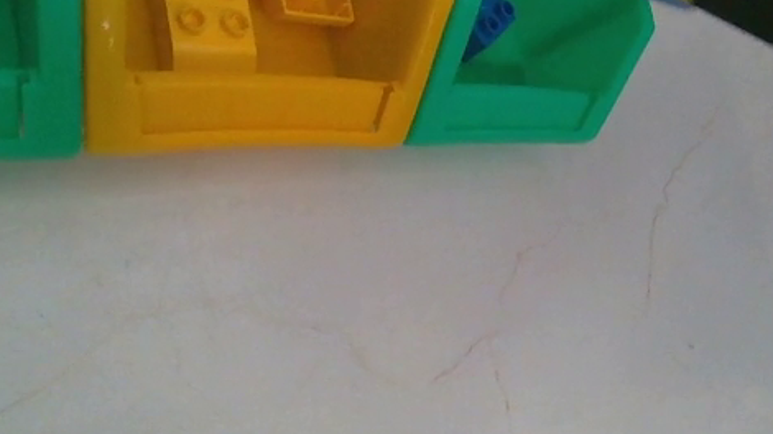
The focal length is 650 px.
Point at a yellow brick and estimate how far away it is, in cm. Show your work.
Location: (201, 5)
Opposite edges: (151, 9), (248, 3)
Apparent span = √((248 − 151)² + (9 − 3)²) = 97 px
True span ≈ 3.5 cm
Distance = focal length × true span ÷ apparent span = 650 × 3.5 ÷ 97 = 23.5 cm
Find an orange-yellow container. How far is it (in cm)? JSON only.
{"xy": [328, 84], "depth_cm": 23.6}
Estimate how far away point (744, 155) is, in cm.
48.6
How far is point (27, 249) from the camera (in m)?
0.213
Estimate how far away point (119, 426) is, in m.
0.219
